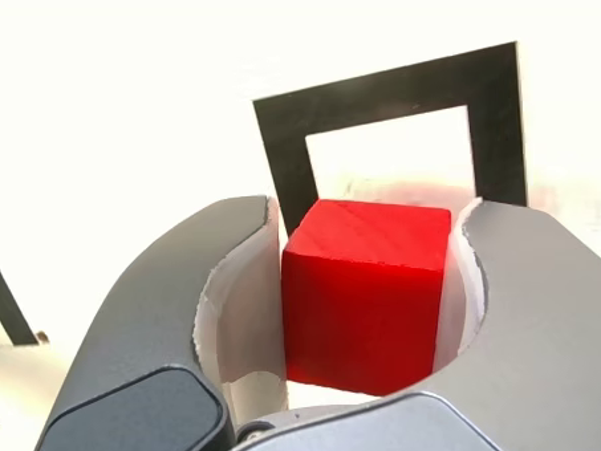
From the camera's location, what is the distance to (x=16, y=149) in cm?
24.4

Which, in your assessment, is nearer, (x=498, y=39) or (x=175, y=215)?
(x=498, y=39)

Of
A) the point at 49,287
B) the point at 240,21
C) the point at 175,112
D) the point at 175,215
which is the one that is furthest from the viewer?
the point at 49,287

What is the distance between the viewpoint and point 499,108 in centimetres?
19.0

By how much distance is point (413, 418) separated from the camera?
0.061 m

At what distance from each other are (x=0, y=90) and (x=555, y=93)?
0.758 feet

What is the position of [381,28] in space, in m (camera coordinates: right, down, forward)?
(0.028, -0.070, 0.188)

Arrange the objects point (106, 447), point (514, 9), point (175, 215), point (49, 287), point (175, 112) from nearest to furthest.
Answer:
point (106, 447) → point (514, 9) → point (175, 112) → point (175, 215) → point (49, 287)

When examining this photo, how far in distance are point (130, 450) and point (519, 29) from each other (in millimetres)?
177

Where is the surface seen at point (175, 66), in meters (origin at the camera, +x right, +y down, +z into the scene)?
(-0.051, -0.064, 0.210)

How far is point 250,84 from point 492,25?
0.089 meters

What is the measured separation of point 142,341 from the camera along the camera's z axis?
0.257 ft

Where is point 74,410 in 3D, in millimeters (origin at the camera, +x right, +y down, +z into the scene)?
(-31, 26, 69)

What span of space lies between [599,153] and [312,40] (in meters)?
0.110

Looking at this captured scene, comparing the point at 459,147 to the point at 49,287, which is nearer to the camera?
the point at 459,147

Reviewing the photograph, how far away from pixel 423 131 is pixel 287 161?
5.5cm

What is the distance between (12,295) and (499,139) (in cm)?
26.3

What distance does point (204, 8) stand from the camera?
199mm

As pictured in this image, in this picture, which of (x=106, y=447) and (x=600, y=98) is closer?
(x=106, y=447)

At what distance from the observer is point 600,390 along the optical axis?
6.3 cm

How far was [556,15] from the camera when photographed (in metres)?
0.175

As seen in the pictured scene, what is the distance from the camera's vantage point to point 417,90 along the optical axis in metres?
0.194

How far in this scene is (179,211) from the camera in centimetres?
23.7
